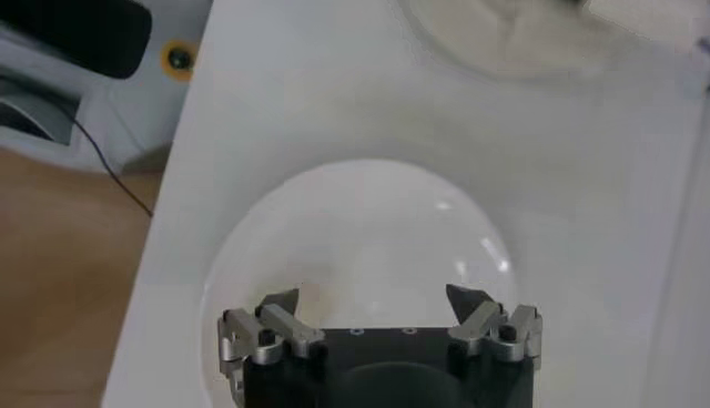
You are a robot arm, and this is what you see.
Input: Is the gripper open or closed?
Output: It is open.
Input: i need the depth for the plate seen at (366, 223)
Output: 14.2 inches
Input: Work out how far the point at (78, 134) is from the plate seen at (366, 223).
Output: 29.6 inches
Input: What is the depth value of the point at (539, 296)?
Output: 16.0 inches
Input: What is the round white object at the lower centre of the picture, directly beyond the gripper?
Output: A white plate
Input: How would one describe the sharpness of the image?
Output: The image is somewhat soft and blurry, with little fine detail.
